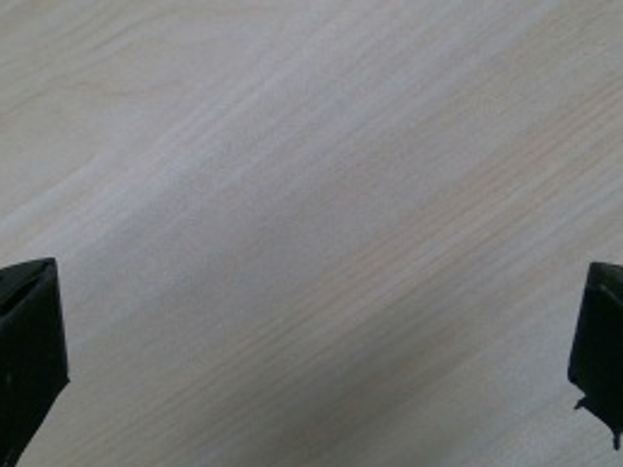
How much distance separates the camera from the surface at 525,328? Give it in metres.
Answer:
0.135 metres
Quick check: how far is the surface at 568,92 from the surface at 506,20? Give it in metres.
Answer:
0.027 metres
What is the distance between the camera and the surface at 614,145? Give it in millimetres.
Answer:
145 millimetres
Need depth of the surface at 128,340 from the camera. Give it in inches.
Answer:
5.4 inches
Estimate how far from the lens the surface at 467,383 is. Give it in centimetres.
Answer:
13.3 centimetres
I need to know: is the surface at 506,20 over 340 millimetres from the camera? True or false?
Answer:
False
